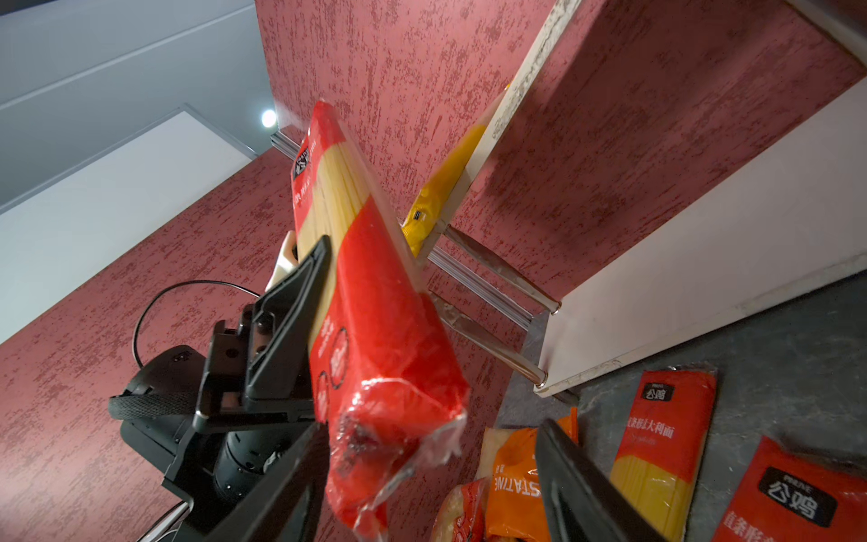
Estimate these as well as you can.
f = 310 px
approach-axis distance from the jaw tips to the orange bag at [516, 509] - 166 mm
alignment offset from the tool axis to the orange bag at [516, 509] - 123 mm right; 378 mm down
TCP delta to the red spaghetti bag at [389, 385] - 10 mm left; 18 mm up; 3 mm forward
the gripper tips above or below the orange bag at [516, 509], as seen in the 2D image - above
